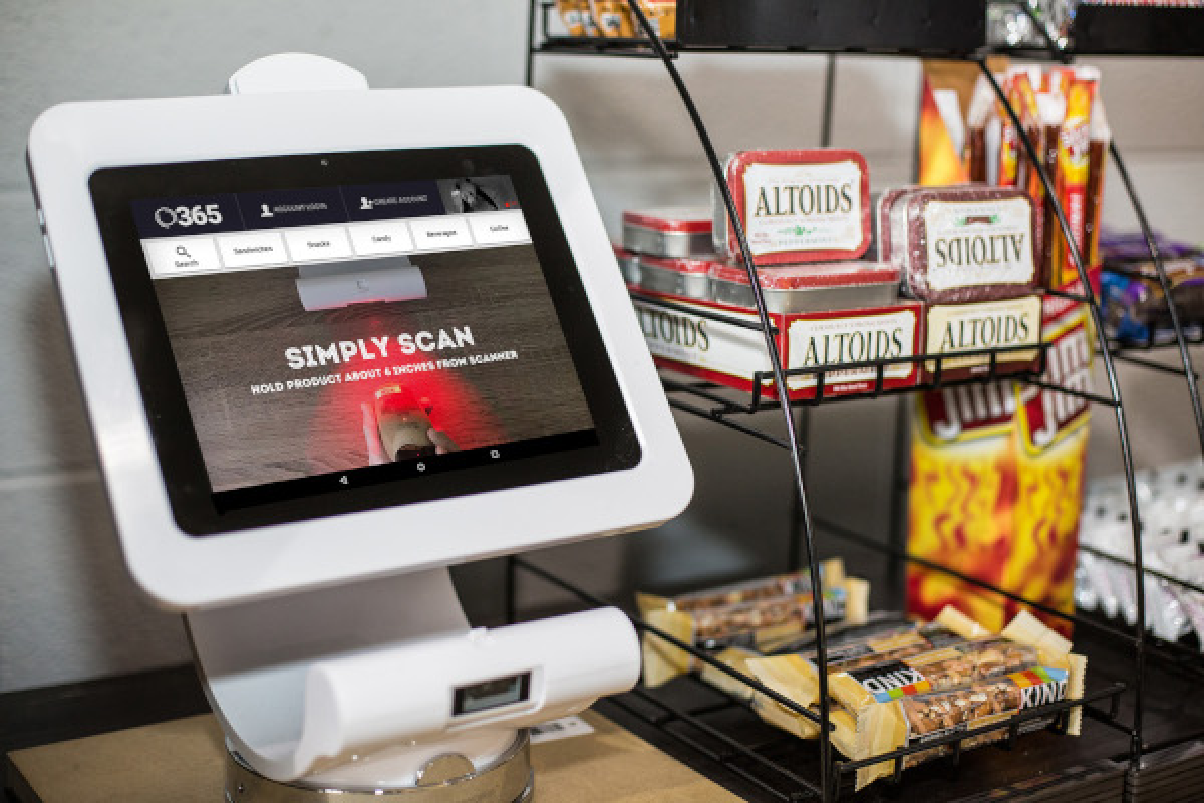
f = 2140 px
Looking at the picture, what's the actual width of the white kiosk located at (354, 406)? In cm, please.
26.3

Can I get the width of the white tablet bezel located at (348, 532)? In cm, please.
27.2

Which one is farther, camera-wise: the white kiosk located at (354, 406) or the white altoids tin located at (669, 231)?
white altoids tin

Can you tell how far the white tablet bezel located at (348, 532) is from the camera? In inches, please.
38.8

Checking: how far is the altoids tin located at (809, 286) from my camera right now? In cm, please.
117.1

